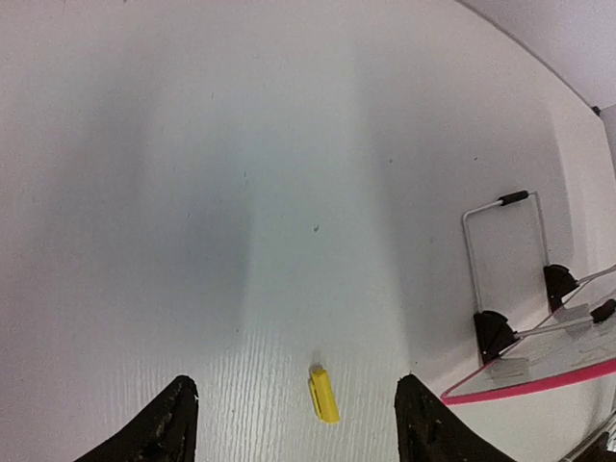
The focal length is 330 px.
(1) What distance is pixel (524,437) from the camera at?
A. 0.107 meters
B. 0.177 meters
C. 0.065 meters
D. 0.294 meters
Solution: D. 0.294 meters
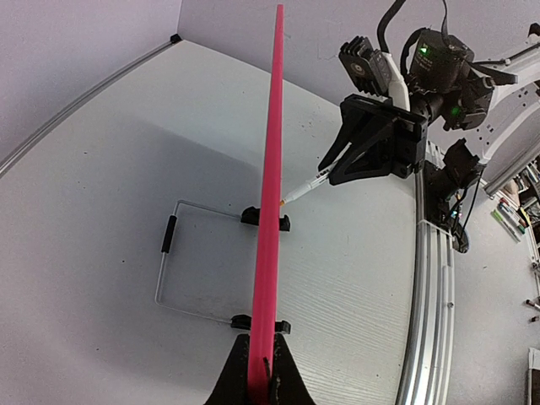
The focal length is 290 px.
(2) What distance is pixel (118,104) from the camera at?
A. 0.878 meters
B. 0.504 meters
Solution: B. 0.504 meters
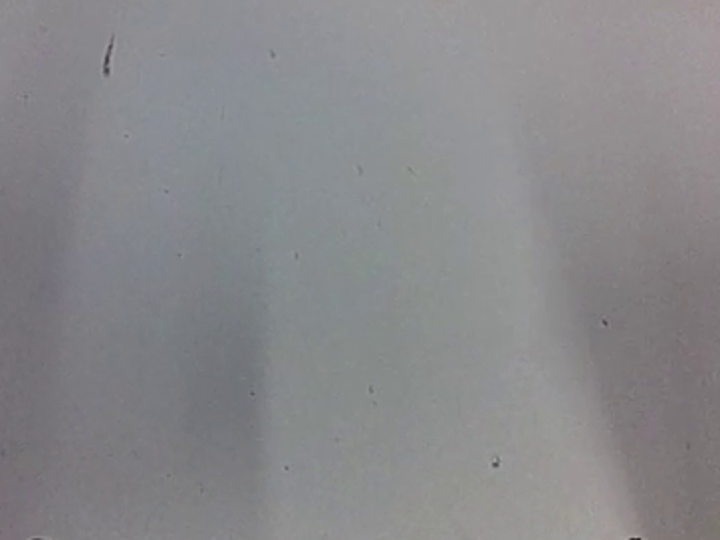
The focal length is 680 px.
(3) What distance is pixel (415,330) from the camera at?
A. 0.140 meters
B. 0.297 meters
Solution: B. 0.297 meters
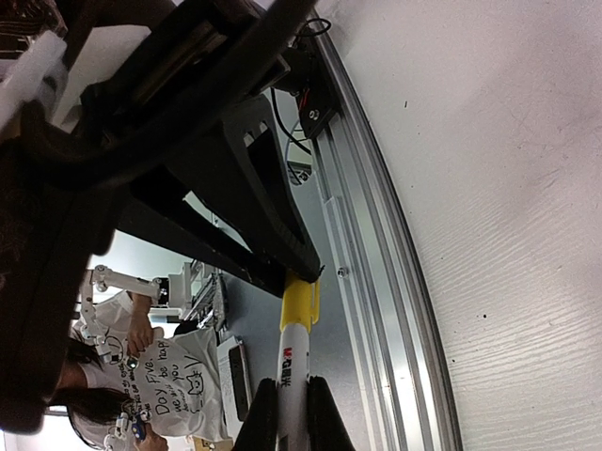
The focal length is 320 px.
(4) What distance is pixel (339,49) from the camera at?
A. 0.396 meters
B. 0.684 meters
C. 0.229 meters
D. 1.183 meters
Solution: A. 0.396 meters
